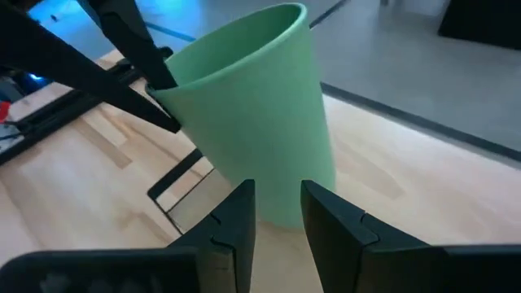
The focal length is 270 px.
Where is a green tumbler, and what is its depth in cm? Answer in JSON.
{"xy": [245, 102], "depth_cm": 10.6}
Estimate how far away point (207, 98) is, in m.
0.10
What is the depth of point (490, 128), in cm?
145.6
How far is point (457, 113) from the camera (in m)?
1.55
